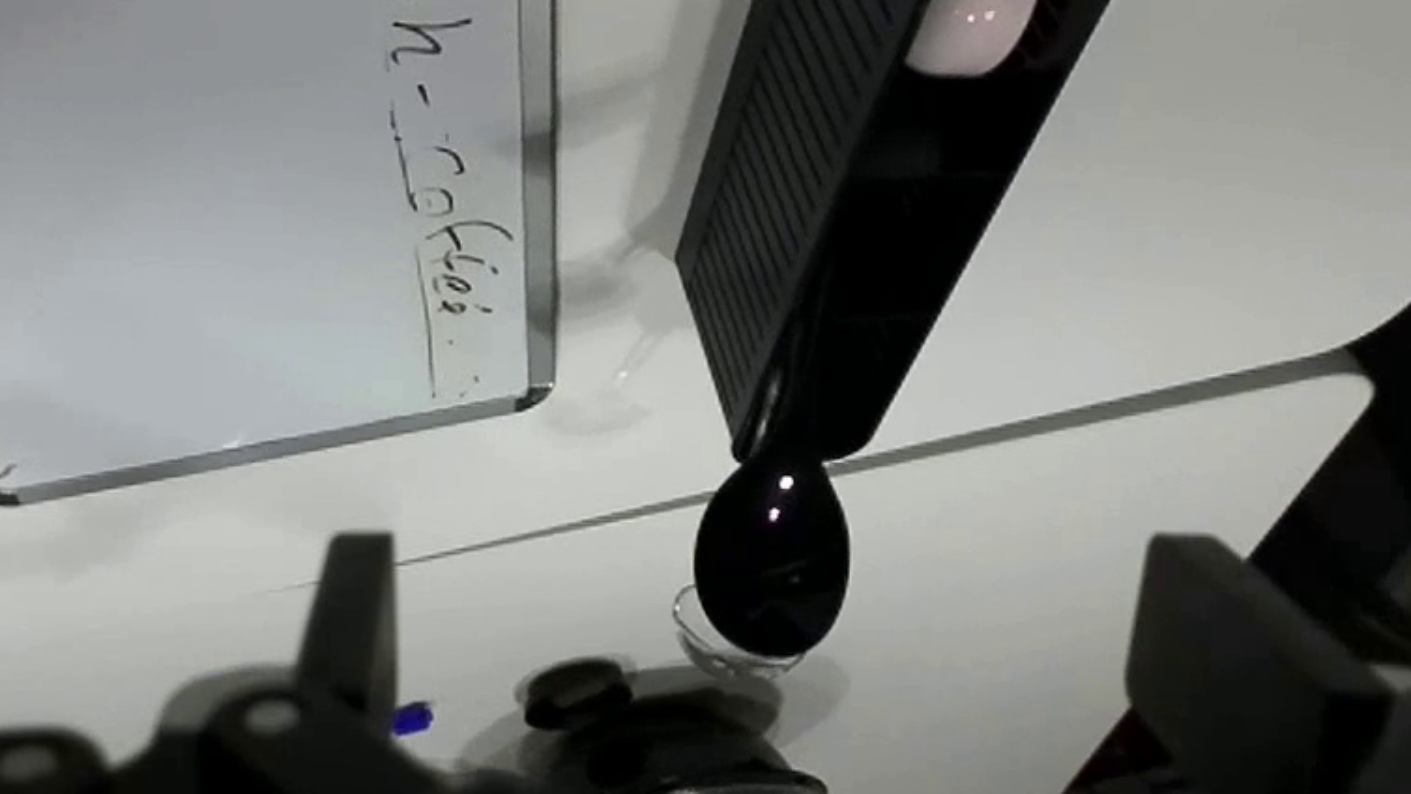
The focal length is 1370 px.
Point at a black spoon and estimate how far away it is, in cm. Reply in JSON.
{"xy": [771, 557], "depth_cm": 46.3}
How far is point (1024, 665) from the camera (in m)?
1.105
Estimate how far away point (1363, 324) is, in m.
0.781
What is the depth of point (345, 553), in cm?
14.9
